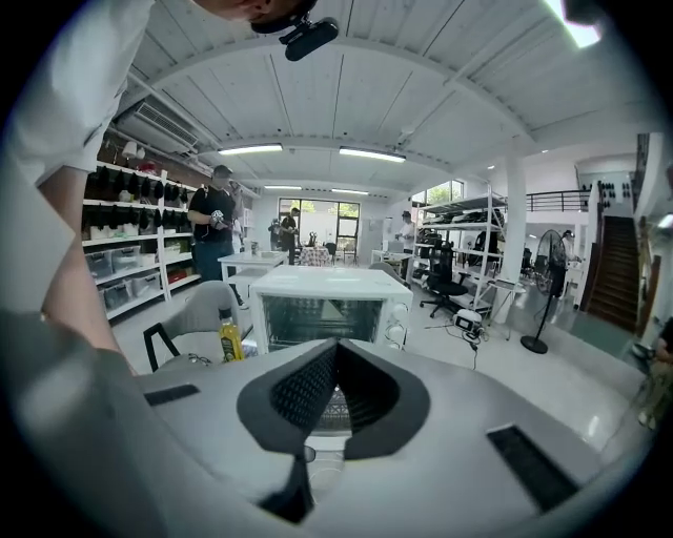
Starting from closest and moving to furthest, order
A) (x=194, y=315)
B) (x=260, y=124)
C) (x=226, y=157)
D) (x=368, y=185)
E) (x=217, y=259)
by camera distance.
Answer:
(x=194, y=315), (x=217, y=259), (x=260, y=124), (x=226, y=157), (x=368, y=185)

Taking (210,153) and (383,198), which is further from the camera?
(383,198)

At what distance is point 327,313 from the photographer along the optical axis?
0.568 meters

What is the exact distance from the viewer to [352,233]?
4.878 m

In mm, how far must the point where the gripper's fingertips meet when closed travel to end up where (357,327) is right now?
563

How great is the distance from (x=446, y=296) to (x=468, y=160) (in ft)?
9.057

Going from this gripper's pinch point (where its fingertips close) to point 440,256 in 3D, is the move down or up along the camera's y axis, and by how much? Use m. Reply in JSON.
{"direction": "up", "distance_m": 0.159}

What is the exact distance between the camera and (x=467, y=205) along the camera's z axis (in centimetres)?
229.3

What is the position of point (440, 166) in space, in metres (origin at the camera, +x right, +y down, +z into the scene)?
(2.161, -2.093, 2.797)

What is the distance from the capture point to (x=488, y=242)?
5.676 feet

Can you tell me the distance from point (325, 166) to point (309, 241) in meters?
2.208

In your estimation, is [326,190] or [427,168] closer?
[427,168]

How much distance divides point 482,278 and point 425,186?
3.181 m

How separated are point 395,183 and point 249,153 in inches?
161.97

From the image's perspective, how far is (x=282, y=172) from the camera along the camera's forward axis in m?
4.259

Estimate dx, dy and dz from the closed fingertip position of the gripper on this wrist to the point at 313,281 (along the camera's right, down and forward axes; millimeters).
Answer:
(-67, -3, 340)

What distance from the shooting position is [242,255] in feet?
5.597

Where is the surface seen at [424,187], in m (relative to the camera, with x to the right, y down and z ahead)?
(2.386, -2.147, 3.958)

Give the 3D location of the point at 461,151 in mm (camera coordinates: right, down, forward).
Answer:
(2317, -2136, 2231)

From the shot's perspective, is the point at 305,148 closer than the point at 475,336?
No

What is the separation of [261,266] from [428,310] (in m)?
2.482

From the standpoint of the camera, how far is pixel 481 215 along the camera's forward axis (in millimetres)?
1931

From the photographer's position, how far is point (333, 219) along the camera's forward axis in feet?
15.772

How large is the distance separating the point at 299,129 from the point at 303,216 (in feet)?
8.722

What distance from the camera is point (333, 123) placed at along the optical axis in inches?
83.64

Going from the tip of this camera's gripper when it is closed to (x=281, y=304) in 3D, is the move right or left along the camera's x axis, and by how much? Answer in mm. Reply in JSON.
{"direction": "left", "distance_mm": 195}

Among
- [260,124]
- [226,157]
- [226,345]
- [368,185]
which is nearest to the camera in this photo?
[226,345]
